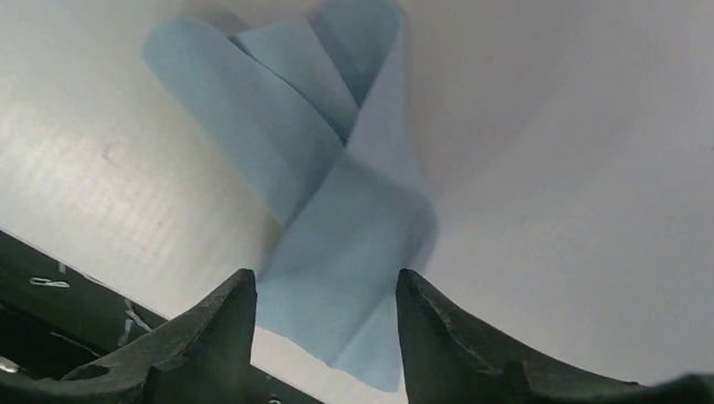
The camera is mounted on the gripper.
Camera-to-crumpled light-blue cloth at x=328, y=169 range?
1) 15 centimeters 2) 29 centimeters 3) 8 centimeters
1) 15 centimeters
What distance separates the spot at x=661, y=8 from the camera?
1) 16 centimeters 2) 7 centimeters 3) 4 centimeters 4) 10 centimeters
1) 16 centimeters
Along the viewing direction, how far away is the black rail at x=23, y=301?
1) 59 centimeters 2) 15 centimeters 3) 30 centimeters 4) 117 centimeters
2) 15 centimeters
